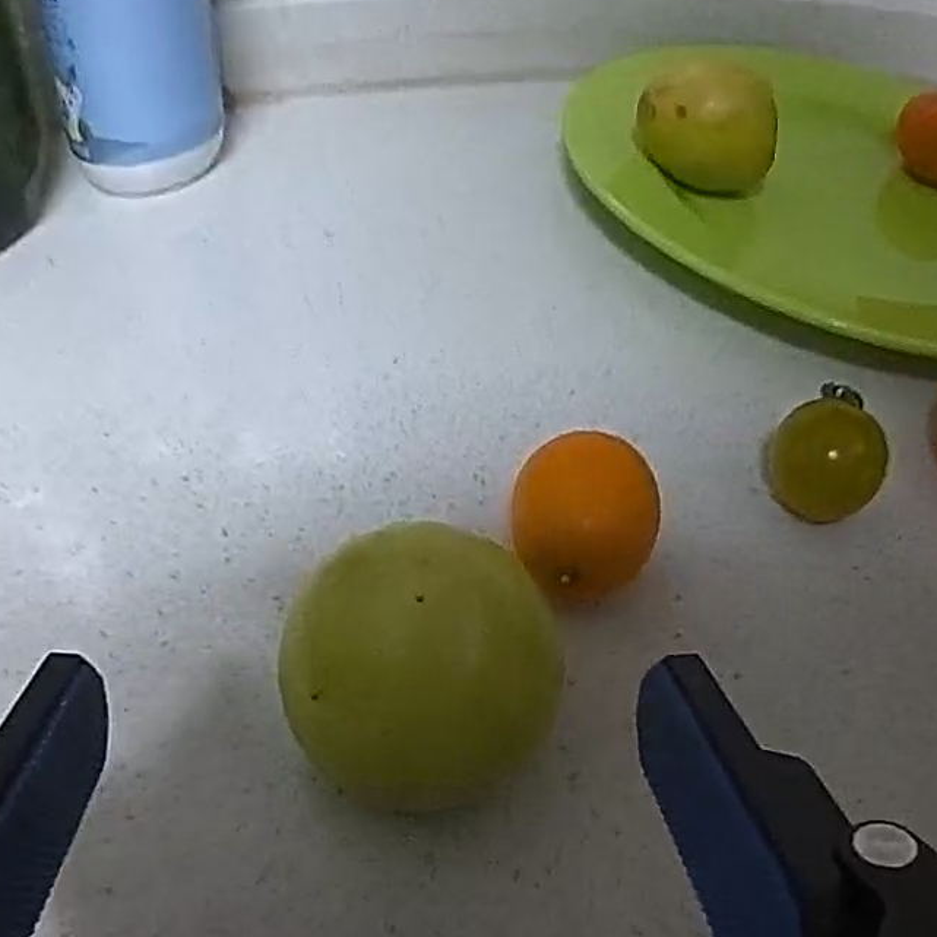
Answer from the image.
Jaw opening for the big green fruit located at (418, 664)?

About 0.047 m

